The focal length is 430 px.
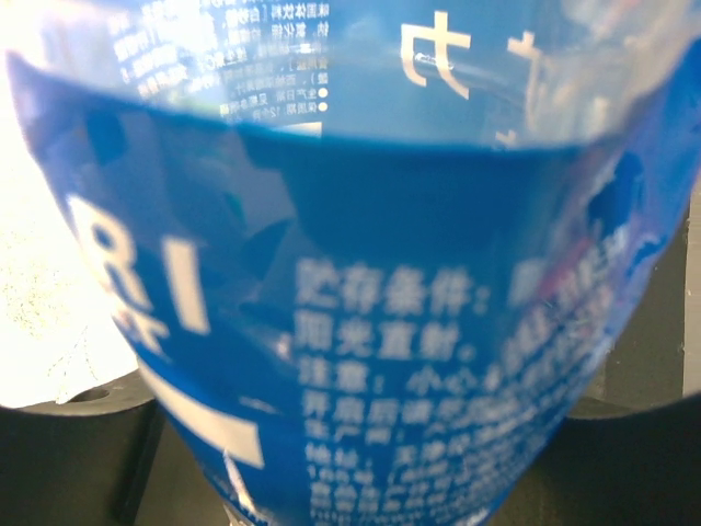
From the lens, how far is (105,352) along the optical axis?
0.821 feet

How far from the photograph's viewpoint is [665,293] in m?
0.282

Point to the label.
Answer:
[362,275]

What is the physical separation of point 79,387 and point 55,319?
0.139ft

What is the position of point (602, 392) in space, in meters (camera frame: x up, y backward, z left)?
(-0.085, -0.286, -0.176)

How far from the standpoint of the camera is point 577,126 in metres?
0.243

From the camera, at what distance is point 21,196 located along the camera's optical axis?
23.6 cm

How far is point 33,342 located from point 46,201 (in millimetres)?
82

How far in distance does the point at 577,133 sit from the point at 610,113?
1.00 inches

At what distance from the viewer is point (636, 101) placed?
0.816 ft

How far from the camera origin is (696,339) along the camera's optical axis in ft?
0.945

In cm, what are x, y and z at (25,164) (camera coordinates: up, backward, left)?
(5.6, -23.4, 17.5)

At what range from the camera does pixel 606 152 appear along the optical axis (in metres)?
0.246

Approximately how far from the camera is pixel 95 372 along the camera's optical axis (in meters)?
0.251
